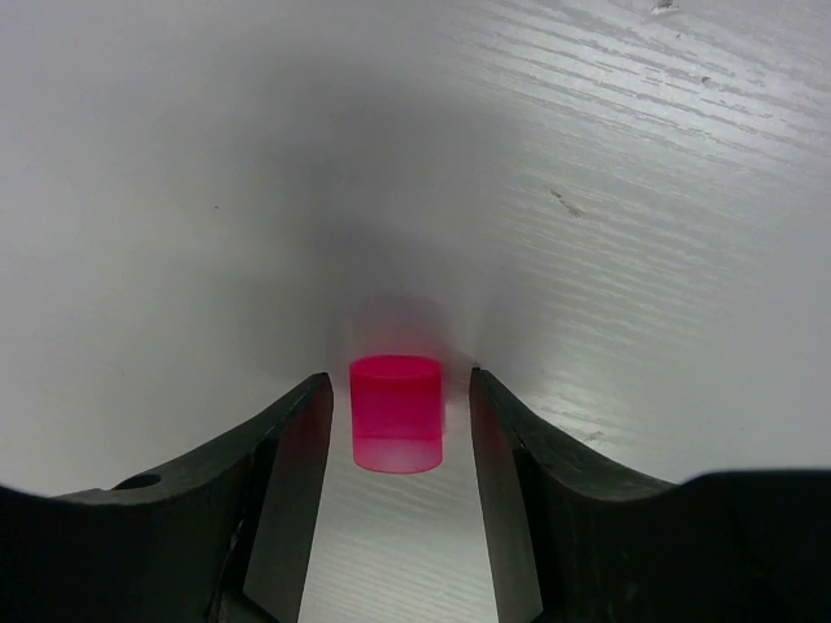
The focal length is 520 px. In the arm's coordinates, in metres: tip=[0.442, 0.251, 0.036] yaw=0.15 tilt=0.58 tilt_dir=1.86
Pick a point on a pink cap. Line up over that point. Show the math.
Pink cap: pixel (396, 392)
Spot straight below the gripper: (399, 381)
Gap right in the picture ≈ 0.000 m
Gap up in the picture ≈ 0.002 m
Picture right, in the arm's axes = (cos(yaw), sin(yaw)) = (cos(0.15), sin(0.15)) = (0.989, 0.149)
Picture up, in the arm's axes = (-sin(yaw), cos(yaw)) = (-0.149, 0.989)
Move = gap right * picture right + gap up * picture up = 0.000 * (0.989, 0.149) + 0.002 * (-0.149, 0.989) = (0.000, 0.002) m
New position = tip + move = (0.442, 0.251) + (0.000, 0.002) = (0.442, 0.253) m
Length of the move = sqrt(0.000^2 + 0.002^2) = 0.002 m
Lined up already (within 0.02 m)? 0.002 < 0.02, so yes
